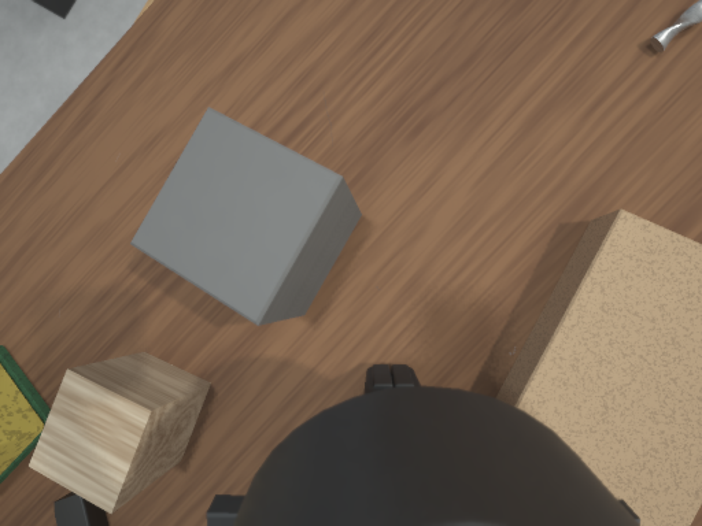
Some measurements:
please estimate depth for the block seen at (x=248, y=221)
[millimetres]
Approximately 113 mm
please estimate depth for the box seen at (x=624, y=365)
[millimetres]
Approximately 123 mm
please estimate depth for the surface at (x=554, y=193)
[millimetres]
Approximately 153 mm
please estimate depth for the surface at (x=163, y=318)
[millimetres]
Approximately 176 mm
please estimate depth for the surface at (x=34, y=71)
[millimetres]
Approximately 1159 mm
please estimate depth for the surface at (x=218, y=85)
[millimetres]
Approximately 183 mm
